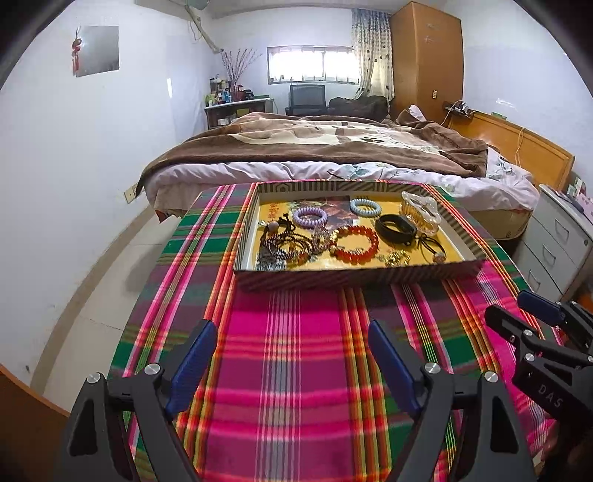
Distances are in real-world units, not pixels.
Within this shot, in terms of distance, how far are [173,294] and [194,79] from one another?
2.63m

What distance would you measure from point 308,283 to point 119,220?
4.898 feet

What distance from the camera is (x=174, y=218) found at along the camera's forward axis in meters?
1.41

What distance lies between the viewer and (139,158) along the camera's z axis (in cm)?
125.2

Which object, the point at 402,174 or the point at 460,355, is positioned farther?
the point at 402,174

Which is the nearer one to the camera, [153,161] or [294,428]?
[294,428]

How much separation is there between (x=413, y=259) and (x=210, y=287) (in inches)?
10.30

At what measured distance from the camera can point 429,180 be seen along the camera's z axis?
67.7 cm

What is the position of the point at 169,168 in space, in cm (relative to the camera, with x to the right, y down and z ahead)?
(-45.8, -33.4, 70.0)

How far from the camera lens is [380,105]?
2.06 m

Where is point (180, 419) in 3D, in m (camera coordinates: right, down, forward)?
(-0.096, 0.135, 0.138)

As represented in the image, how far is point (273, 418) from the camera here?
0.15 metres

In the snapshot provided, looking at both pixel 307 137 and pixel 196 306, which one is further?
pixel 307 137

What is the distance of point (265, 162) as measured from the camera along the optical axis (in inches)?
29.95

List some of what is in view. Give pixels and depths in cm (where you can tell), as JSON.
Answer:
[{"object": "red bead bracelet", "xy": [356, 243]}, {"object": "striped shallow tray", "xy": [356, 274], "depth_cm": 22.9}, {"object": "plaid cloth", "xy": [297, 371], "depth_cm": 17.9}, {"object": "purple coil hair tie", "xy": [310, 217]}, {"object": "black band", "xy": [396, 228]}, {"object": "bed", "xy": [315, 148], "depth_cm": 86.2}]

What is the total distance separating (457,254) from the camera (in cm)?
28.3

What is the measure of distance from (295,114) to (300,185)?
2.49m

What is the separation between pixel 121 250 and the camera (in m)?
1.17
